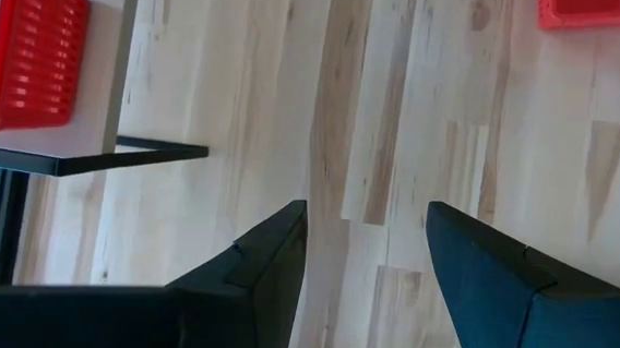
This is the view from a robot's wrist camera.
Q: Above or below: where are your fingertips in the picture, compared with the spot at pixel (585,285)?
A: The fingertips appear above the spot at pixel (585,285) in the picture.
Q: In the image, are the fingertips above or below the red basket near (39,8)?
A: The fingertips appear below the red basket near (39,8) in the image.
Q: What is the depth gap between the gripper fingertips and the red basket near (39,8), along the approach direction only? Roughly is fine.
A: 12 centimeters more.
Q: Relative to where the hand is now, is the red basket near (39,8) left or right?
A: Left, that's it.
